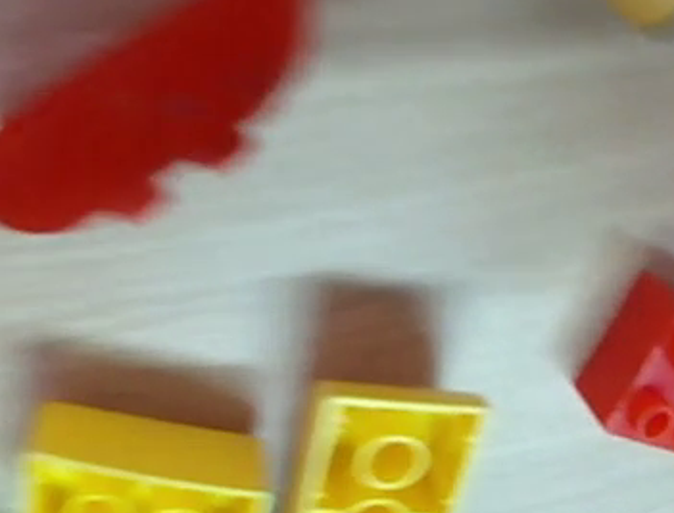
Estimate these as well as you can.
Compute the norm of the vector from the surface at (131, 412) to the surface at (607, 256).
Taking depth into account, the surface at (131, 412) and the surface at (607, 256) are 4 inches apart.

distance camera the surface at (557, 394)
Measured from the camera, the surface at (557, 394) is 7 inches away.

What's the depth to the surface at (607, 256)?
From the lens, the surface at (607, 256) is about 7 inches away.

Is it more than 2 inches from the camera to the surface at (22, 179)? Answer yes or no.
yes

